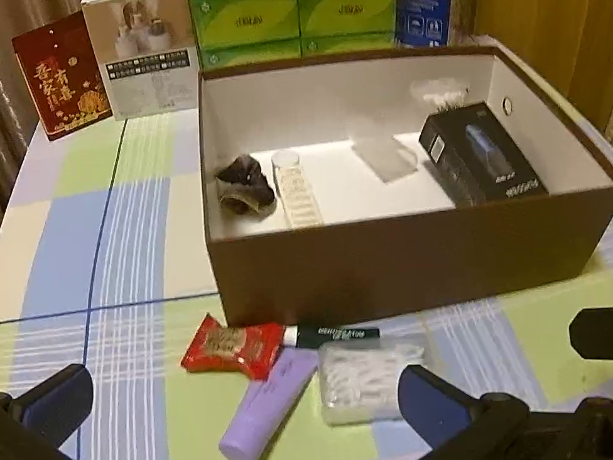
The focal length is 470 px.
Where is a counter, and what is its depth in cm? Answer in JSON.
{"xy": [130, 207], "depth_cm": 49.8}
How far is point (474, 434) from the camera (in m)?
0.076
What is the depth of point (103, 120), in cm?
62.4
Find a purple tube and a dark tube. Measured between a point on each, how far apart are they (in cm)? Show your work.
Purple tube: at (267, 408), depth ≈ 30.8 cm
Dark tube: at (333, 334), depth ≈ 35.6 cm
Offset in the image plane ≈ 6.9 cm
Depth offset = 35.6 - 30.8 = 4.8 cm
Distance = sqrt(offset in the image plane^2 + depth offset^2) = sqrt(6.9^2 + 4.8^2) = 8.4 cm
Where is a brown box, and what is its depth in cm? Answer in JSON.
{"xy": [412, 269], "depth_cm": 32.6}
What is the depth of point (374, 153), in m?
0.508
